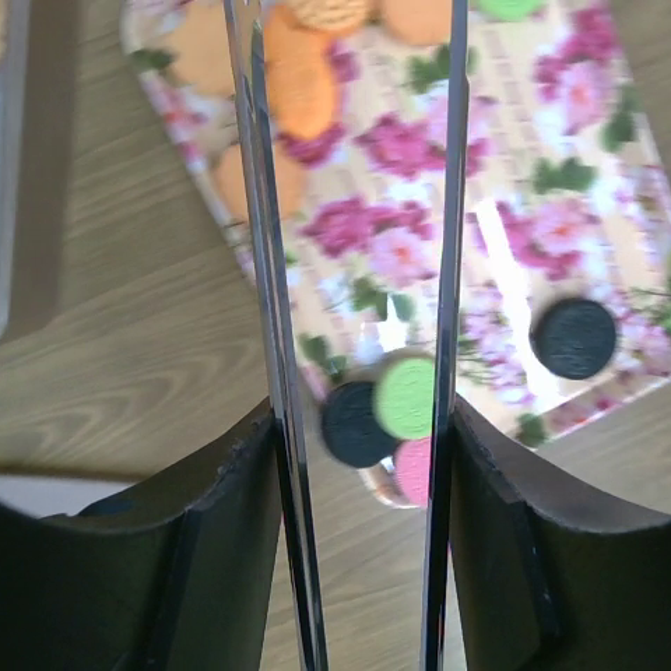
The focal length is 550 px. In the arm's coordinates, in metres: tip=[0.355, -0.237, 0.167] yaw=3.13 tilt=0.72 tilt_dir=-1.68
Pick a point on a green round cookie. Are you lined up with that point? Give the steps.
Green round cookie: pixel (403, 397)
Going straight down, the gripper lands at: (342, 327)
Offset right in the picture ≈ 0.031 m
Offset up in the picture ≈ -0.037 m
Picture right, in the arm's axes = (cos(yaw), sin(yaw)) = (cos(3.13), sin(3.13)) = (-1.000, 0.012)
Picture up, in the arm's axes = (-sin(yaw), cos(yaw)) = (-0.012, -1.000)
Move = offset right × picture right + offset up × picture up = 0.031 × (-1.000, 0.012) + (-0.037) × (-0.012, -1.000) = (-0.031, 0.037) m
Target = tip + move = (0.355, -0.237) + (-0.031, 0.037) = (0.324, -0.200) m
Length of the move = √((-0.031)² + 0.037²) = 0.048 m
Lined up (within 0.02 m)? 0.048 ≥ 0.02, so no
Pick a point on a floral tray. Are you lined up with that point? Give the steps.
Floral tray: pixel (571, 210)
Going straight down, the gripper lands at: (342, 327)
Offset right in the picture ≈ 0.125 m
Offset up in the picture ≈ 0.061 m
Picture right, in the arm's axes = (cos(yaw), sin(yaw)) = (cos(3.13), sin(3.13)) = (-1.000, 0.012)
Picture up, in the arm's axes = (-sin(yaw), cos(yaw)) = (-0.012, -1.000)
Move = offset right × picture right + offset up × picture up = 0.125 × (-1.000, 0.012) + 0.061 × (-0.012, -1.000) = (-0.126, -0.059) m
Target = tip + move = (0.355, -0.237) + (-0.126, -0.059) = (0.229, -0.296) m
Length of the move = √((-0.126)² + (-0.059)²) = 0.139 m
Lined up (within 0.02 m)? 0.139 ≥ 0.02, so no
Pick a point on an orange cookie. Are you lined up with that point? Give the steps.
Orange cookie: pixel (415, 21)
Going straight down, the gripper lands at: (342, 327)
Offset right in the picture ≈ 0.037 m
Offset up in the picture ≈ 0.150 m
Picture right, in the arm's axes = (cos(yaw), sin(yaw)) = (cos(3.13), sin(3.13)) = (-1.000, 0.012)
Picture up, in the arm's axes = (-sin(yaw), cos(yaw)) = (-0.012, -1.000)
Move = offset right × picture right + offset up × picture up = 0.037 × (-1.000, 0.012) + 0.150 × (-0.012, -1.000) = (-0.039, -0.150) m
Target = tip + move = (0.355, -0.237) + (-0.039, -0.150) = (0.316, -0.387) m
Length of the move = √((-0.039)² + (-0.150)²) = 0.155 m
Lined up (within 0.02 m)? 0.155 ≥ 0.02, so no
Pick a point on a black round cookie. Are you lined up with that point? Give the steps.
Black round cookie: pixel (575, 336)
Going straight down, the gripper lands at: (342, 327)
Offset right in the picture ≈ 0.127 m
Offset up in the picture ≈ -0.007 m
Picture right, in the arm's axes = (cos(yaw), sin(yaw)) = (cos(3.13), sin(3.13)) = (-1.000, 0.012)
Picture up, in the arm's axes = (-sin(yaw), cos(yaw)) = (-0.012, -1.000)
Move = offset right × picture right + offset up × picture up = 0.127 × (-1.000, 0.012) + (-0.007) × (-0.012, -1.000) = (-0.127, 0.009) m
Target = tip + move = (0.355, -0.237) + (-0.127, 0.009) = (0.228, -0.228) m
Length of the move = √((-0.127)² + 0.009²) = 0.127 m
Lined up (within 0.02 m)? 0.127 ≥ 0.02, so no
